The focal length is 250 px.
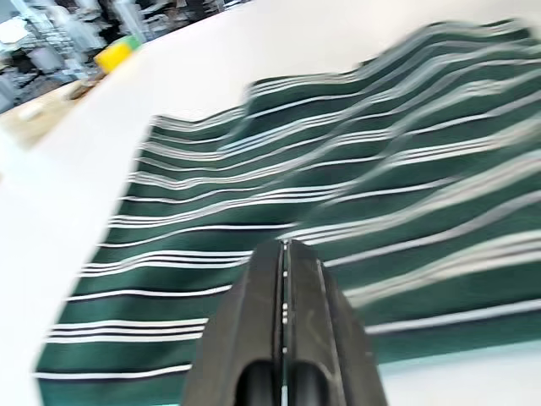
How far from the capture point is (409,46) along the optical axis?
230mm

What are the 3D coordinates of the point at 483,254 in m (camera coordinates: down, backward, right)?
(0.015, -0.118, 0.095)

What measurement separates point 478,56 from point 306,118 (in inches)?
5.40

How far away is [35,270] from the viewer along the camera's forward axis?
0.207 meters

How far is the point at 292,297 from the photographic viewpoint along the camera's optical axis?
6.4cm

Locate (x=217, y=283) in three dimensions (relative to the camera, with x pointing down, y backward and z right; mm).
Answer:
(36, -147, -34)

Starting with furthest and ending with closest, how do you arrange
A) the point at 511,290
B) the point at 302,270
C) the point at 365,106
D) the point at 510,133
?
the point at 365,106, the point at 510,133, the point at 511,290, the point at 302,270

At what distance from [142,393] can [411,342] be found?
0.408 feet

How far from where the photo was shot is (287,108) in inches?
9.10

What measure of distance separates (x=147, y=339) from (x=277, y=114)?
0.199 metres

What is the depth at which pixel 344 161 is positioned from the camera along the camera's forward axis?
0.176 metres

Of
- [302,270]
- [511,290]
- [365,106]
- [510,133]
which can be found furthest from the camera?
[365,106]

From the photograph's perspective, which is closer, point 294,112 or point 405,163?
point 405,163

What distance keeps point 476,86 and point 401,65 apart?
0.230 ft

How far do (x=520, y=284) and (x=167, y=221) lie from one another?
204 mm

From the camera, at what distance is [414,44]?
0.229 m

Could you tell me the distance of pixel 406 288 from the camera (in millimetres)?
119

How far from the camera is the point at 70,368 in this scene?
14.0cm

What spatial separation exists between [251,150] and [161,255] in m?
0.116

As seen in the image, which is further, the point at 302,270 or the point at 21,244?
the point at 21,244

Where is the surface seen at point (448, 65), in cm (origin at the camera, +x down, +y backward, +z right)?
(-12.0, -19.8, 13.3)

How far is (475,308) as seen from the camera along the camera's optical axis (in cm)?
10.7
